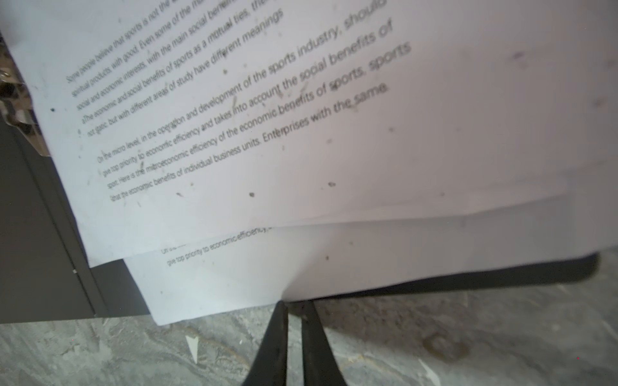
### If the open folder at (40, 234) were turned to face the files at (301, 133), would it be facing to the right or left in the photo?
Right.

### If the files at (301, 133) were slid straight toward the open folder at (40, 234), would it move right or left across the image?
Left.

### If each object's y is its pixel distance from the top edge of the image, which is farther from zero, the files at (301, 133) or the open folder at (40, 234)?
The open folder.

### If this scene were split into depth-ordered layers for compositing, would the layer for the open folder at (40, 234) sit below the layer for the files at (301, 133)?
Yes.

